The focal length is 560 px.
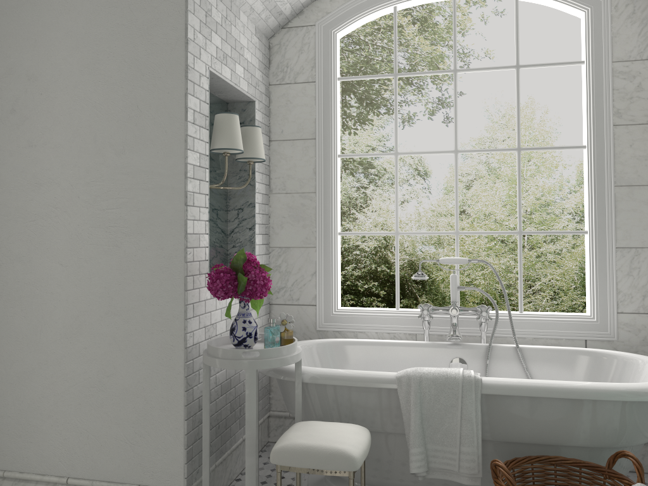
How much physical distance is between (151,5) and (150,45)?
0.19 m

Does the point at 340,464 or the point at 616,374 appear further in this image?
the point at 616,374

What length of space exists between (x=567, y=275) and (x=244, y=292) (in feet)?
22.4

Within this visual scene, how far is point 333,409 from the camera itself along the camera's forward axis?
2.65 metres

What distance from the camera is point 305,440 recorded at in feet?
7.14

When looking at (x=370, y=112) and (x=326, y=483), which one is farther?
(x=370, y=112)

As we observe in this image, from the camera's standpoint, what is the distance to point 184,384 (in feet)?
8.61

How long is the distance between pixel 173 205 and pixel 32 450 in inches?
56.4

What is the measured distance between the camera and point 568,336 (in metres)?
3.37

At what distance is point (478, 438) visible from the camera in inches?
93.7

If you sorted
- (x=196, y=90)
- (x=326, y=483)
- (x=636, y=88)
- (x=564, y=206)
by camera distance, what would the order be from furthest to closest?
1. (x=564, y=206)
2. (x=636, y=88)
3. (x=326, y=483)
4. (x=196, y=90)

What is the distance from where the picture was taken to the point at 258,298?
102 inches

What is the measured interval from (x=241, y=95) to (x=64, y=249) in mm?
1359

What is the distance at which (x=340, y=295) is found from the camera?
3.78 m

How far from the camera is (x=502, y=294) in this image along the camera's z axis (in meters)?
8.33

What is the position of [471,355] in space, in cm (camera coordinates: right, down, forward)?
(85, 78, 322)

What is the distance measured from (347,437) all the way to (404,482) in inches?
26.4

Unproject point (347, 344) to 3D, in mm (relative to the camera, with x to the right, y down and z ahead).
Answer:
(143, 754, 3379)

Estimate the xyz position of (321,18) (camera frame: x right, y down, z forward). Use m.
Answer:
(-0.02, -1.35, 3.78)

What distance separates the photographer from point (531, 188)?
8.28 meters

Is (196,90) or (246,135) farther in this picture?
(246,135)

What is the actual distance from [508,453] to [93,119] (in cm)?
251

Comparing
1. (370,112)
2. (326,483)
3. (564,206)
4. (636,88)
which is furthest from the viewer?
(370,112)
